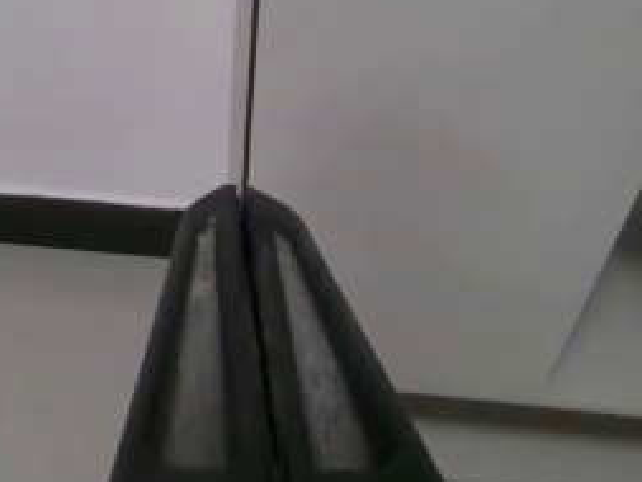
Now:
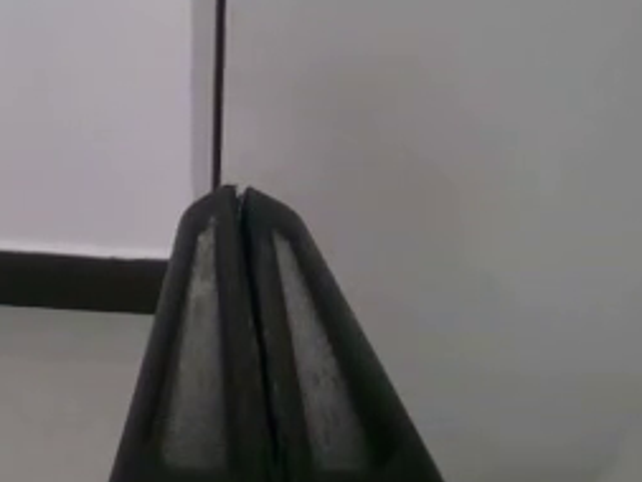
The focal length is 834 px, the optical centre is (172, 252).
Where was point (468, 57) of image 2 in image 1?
[432, 24]
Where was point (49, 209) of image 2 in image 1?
[102, 162]
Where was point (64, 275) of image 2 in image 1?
[112, 221]
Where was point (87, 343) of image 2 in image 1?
[129, 280]
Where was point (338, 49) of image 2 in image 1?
[341, 16]
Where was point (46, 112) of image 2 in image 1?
[106, 78]
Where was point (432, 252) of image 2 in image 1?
[410, 175]
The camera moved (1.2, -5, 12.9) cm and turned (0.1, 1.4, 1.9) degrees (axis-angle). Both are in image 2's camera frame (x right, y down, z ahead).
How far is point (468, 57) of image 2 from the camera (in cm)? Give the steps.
Match in image 1: (432, 24)
Lens distortion: small
With the camera's turn undone = (432, 24) rotated by (-0.1, -1.4, -1.9) degrees = (402, 19)
Disparity in x = 402 - 468 = -66 px
Pixels from centre = 402 - 172 = 230 px
Depth = (focal length * move right - pixels from centre * move ahead) / disparity = (834 * 1.2 - 230 * 12.9) / (-66) = (1000.8 - 2967) / (-66) = -1966.2 / (-66) = 29.8 cm
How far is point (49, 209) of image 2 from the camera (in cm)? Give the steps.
Match in image 1: (102, 162)
Lens distortion: small
With the camera's turn undone = (102, 162) rotated by (-0.1, -1.4, -1.9) degrees = (79, 166)
Disparity in y = 166 - 209 = -43 px
Pixels from centre = 166 - 252 = -86 px
Depth = (focal length * move down - pixels from centre * move ahead) / disparity = (834 * (-5) - (-86) * 12.9) / (-43) = (-4170 - (-1109.4)) / (-43) = -3060.6 / (-43) = 71.2 cm
